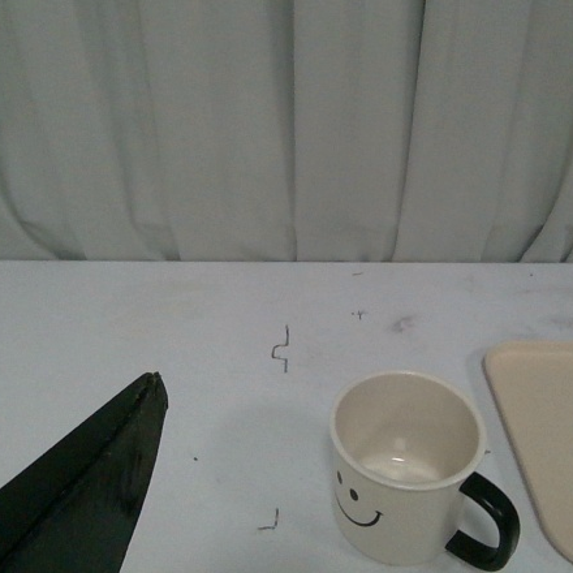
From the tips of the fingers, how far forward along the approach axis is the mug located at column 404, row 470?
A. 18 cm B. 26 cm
A.
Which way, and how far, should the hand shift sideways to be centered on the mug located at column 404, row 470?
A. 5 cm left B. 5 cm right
B.
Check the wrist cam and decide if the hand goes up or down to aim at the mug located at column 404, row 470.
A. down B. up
A.
